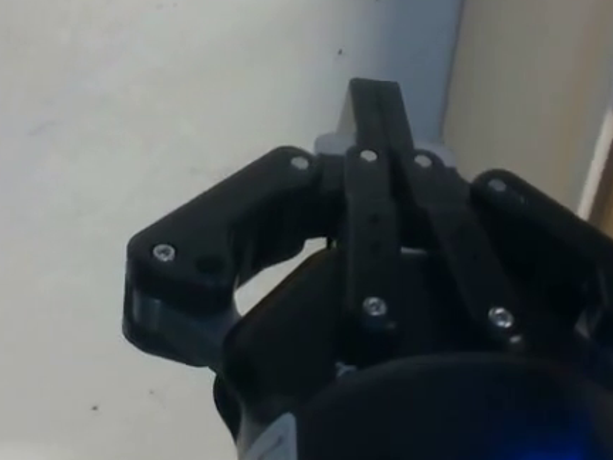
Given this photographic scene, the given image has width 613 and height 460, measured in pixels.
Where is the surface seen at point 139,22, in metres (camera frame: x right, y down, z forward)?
(-0.077, -0.096, 0.398)

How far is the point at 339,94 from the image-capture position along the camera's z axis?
46.8 cm

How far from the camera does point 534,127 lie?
41.6 centimetres

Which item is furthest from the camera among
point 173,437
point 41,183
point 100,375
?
point 173,437

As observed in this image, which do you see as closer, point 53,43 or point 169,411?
point 53,43

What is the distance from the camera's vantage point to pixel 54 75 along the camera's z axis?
0.39 metres

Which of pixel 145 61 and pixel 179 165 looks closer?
pixel 145 61

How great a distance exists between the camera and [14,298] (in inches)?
17.63

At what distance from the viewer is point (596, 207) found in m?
0.39

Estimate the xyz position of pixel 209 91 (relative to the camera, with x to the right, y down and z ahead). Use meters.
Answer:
(-0.049, -0.070, 0.432)

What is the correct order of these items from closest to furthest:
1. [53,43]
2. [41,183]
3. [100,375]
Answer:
1. [53,43]
2. [41,183]
3. [100,375]

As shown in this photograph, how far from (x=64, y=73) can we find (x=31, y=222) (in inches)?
3.17

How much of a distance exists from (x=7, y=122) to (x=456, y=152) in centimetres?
24.7

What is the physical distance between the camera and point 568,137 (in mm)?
390

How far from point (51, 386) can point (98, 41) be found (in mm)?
208

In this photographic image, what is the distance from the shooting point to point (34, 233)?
43.2 cm

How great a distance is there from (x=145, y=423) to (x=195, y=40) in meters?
0.25

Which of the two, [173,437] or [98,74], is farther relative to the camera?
[173,437]

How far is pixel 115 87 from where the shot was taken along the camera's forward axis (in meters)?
0.41

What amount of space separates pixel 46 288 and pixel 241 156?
0.13 metres

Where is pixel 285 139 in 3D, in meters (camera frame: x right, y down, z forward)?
(-0.011, -0.049, 0.469)

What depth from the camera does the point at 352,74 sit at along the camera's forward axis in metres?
0.47

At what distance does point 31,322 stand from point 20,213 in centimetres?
7.0
